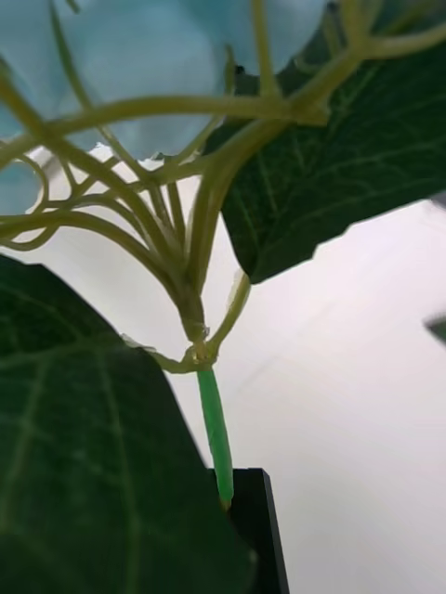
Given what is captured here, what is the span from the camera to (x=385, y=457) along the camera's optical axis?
13.26 inches

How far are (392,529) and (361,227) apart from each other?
300mm

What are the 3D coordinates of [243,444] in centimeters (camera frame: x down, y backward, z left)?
(15.2, -37.9, -2.7)

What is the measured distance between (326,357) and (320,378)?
0.88 inches

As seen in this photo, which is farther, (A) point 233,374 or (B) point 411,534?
(A) point 233,374

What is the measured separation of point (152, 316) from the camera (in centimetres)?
45.9

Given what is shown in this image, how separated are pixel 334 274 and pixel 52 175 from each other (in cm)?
47.5

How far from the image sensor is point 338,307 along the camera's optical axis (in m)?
0.393

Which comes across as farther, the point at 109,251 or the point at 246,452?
the point at 109,251

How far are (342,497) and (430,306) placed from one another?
0.204 metres

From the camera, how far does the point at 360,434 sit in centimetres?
34.9

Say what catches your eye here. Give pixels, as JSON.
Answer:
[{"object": "green stem", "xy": [216, 436]}]

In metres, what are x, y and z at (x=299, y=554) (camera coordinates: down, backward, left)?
(0.237, -0.333, -0.075)

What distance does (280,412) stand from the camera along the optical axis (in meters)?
0.378

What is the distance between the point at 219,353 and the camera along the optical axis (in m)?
0.417

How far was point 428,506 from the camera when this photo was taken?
0.316 meters

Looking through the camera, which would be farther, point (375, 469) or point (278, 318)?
point (278, 318)

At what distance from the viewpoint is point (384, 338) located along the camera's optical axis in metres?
0.369
